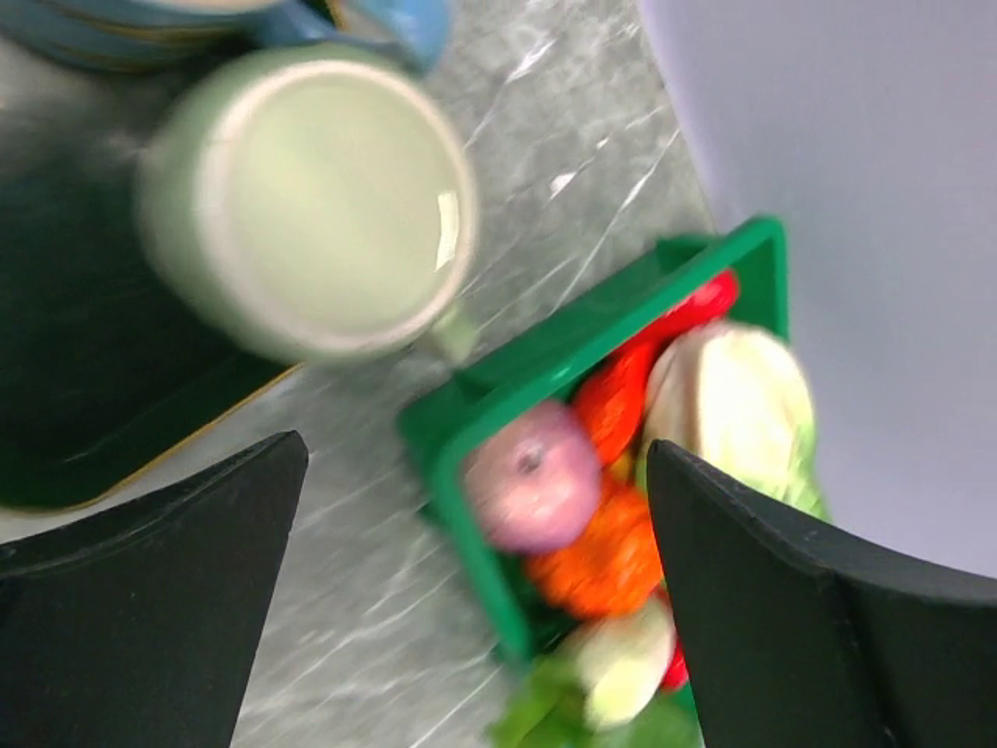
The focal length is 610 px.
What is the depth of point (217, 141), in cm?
13.3
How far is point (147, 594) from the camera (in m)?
0.09
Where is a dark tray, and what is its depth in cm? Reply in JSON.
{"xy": [94, 405], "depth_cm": 21.2}
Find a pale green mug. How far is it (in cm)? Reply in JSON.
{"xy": [312, 203], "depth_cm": 14.7}
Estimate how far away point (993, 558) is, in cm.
48.2
